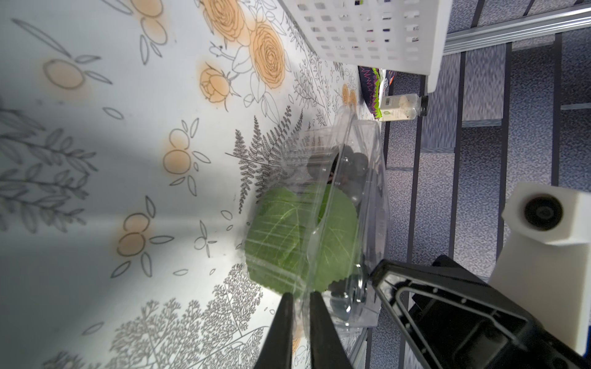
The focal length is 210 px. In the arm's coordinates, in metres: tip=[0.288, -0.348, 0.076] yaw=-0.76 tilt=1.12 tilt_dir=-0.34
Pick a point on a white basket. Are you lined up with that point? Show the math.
White basket: pixel (378, 33)
Where the gripper would land if it went straight down: (215, 271)
Offset right in the image ≈ 0.078 m
Offset up in the image ≈ 0.140 m
Image right, in the arm's axes = (cos(yaw), sin(yaw)) = (cos(-0.76), sin(-0.76)) = (0.725, -0.689)
Image up, in the arm's axes = (-sin(yaw), cos(yaw)) = (0.689, 0.725)
Move = offset right × image right + offset up × image up = 0.078 × (0.725, -0.689) + 0.140 × (0.689, 0.725) = (0.153, 0.048) m
New position = tip + move = (0.288, -0.348) + (0.153, 0.048) = (0.441, -0.300) m
Length of the move = √(0.153² + 0.048²) = 0.160 m
Lined up (within 0.02 m)? 0.160 ≥ 0.02, so no
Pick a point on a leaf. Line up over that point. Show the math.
Leaf: pixel (93, 74)
Where the gripper would land if it went straight down: (215, 271)
Offset right in the image ≈ -0.048 m
Offset up in the image ≈ 0.087 m
Image right, in the arm's axes = (cos(yaw), sin(yaw)) = (cos(-0.76), sin(-0.76)) = (0.725, -0.689)
Image up, in the arm's axes = (-sin(yaw), cos(yaw)) = (0.689, 0.725)
Move = offset right × image right + offset up × image up = -0.048 × (0.725, -0.689) + 0.087 × (0.689, 0.725) = (0.025, 0.096) m
New position = tip + move = (0.288, -0.348) + (0.025, 0.096) = (0.313, -0.252) m
Length of the move = √(0.025² + 0.096²) = 0.099 m
Lined up already (within 0.02 m)? 0.099 ≥ 0.02, so no
